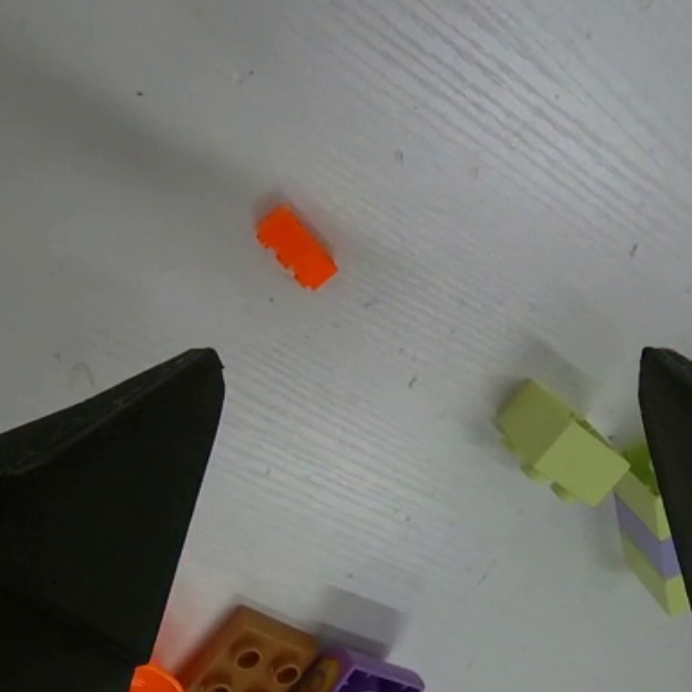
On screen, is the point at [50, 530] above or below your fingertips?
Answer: The point at [50, 530] appears below the fingertips in the picture.
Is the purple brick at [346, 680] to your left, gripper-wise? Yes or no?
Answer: Yes.
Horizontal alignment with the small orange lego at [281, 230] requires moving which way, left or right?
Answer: I'd say left.
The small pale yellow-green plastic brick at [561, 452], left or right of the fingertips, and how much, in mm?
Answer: For the small pale yellow-green plastic brick at [561, 452]: 40mm right.
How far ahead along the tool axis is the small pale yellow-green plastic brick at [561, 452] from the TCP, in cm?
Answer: Approx. 1.7cm.
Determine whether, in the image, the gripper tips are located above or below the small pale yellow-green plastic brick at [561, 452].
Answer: The gripper tips appear above the small pale yellow-green plastic brick at [561, 452] in the image.
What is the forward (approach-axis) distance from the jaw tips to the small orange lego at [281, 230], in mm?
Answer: It's 54mm.
